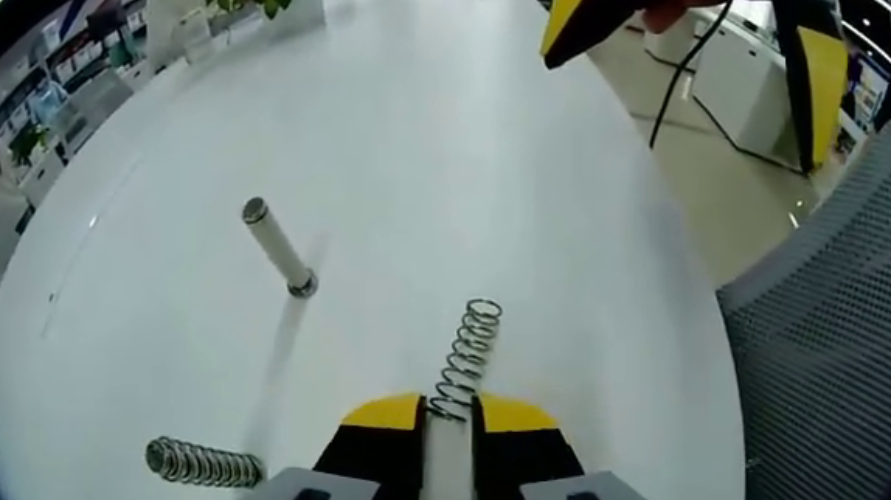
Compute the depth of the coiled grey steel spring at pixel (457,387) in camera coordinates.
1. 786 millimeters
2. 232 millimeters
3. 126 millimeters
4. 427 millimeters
3
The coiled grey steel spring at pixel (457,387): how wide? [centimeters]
1.6 centimeters
